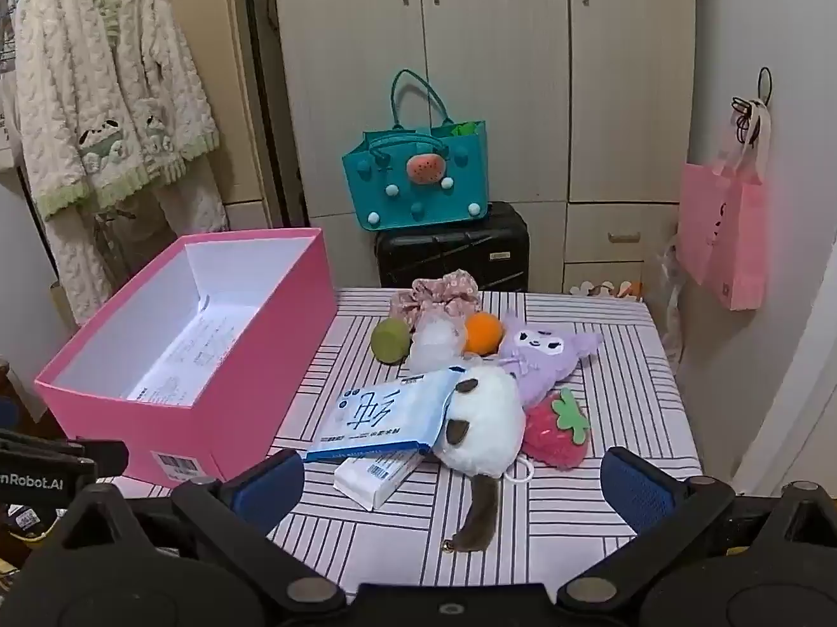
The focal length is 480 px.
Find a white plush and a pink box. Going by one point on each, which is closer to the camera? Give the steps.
White plush: pixel (490, 410), depth ≈ 33.6 cm
Pink box: pixel (215, 332), depth ≈ 53.2 cm
Depths: 33.6 < 53.2
Closer: white plush
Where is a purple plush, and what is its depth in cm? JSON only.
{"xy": [537, 355], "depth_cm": 42.7}
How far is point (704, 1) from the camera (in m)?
0.85
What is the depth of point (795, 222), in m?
0.67
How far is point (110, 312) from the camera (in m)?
0.40
